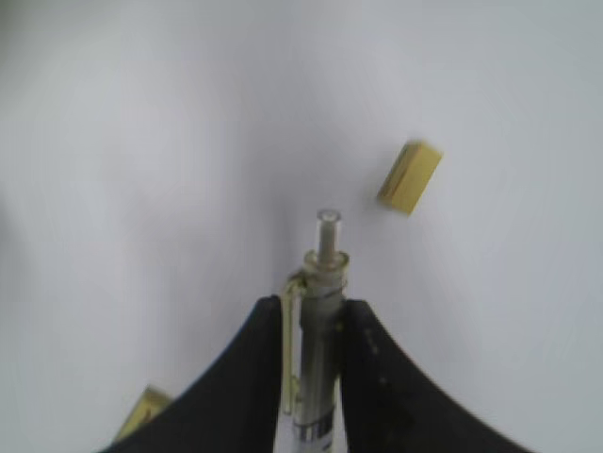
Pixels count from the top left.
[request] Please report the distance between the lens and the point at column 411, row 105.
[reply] 23.6 cm
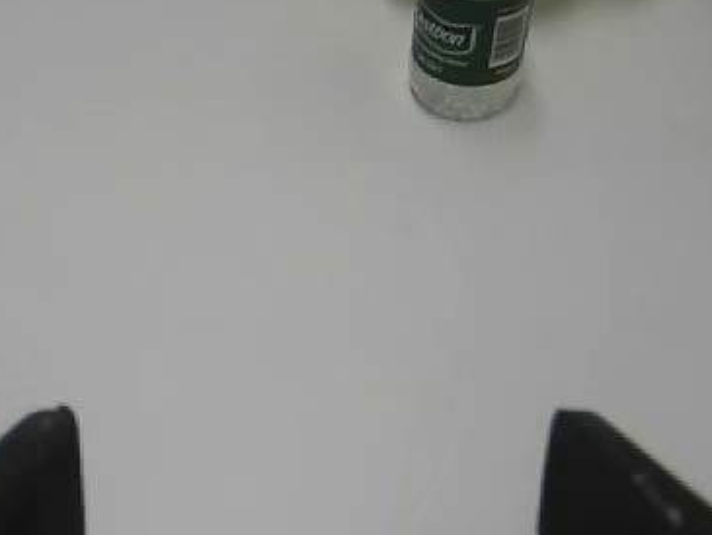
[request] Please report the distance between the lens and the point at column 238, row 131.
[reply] 49.7 cm
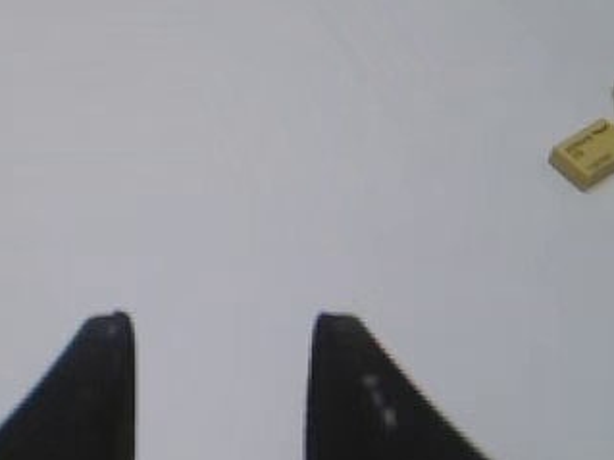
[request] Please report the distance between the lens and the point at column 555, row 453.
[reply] 37.2 cm
